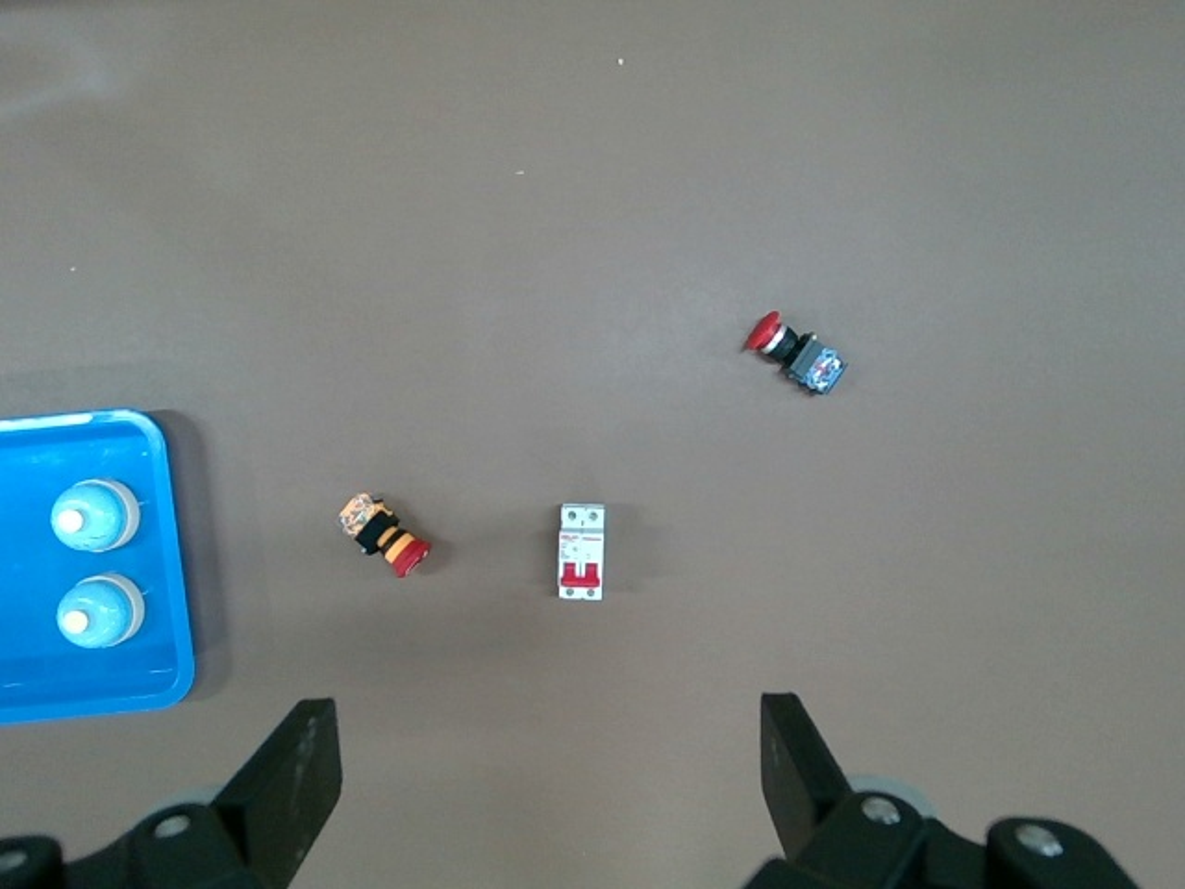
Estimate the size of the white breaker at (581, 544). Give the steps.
Real span ≈ 7.7 cm
Opposite edges: (581, 504), (581, 599)
Apparent span = 599 − 504 = 95 px
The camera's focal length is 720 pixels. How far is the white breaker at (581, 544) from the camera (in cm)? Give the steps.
Distance from the camera = focal length × real span / apparent span = 720 × 7.7 / 95 = 58.4 cm
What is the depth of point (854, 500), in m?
0.63
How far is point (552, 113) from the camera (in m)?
0.61
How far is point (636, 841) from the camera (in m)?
0.65
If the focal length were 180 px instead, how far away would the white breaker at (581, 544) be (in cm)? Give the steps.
Distance from the camera = focal length × real span / apparent span = 180 × 7.7 / 95 = 14.6 cm
